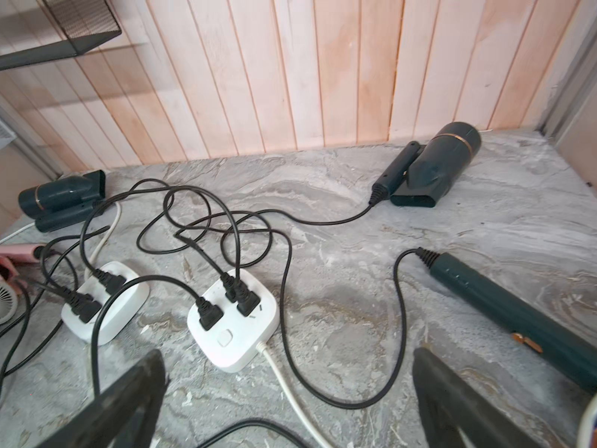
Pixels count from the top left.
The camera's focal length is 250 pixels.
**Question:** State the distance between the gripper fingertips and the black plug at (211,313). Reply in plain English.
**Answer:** That's about 24.0cm.

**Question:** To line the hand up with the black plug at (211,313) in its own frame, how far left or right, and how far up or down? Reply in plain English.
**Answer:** The gripper should go 9.8cm left and 14.4cm down.

